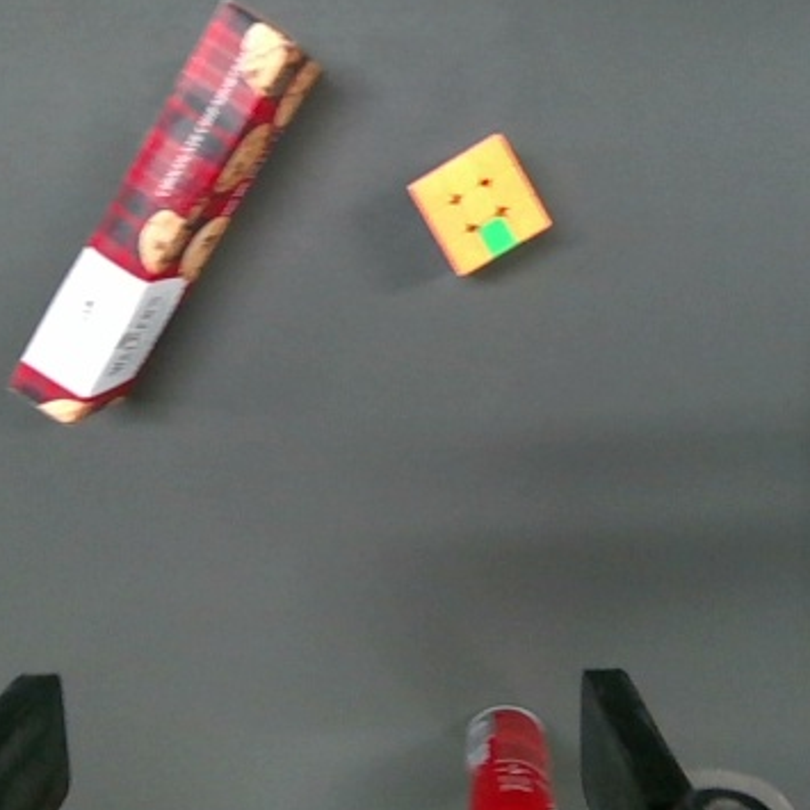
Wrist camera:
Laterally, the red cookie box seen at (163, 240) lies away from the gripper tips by 9.8 cm to the left.
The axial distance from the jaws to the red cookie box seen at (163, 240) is 31.0 cm.
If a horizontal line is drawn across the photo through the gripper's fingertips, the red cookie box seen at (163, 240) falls above it.
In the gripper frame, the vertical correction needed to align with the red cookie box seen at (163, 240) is 8.0 cm up.
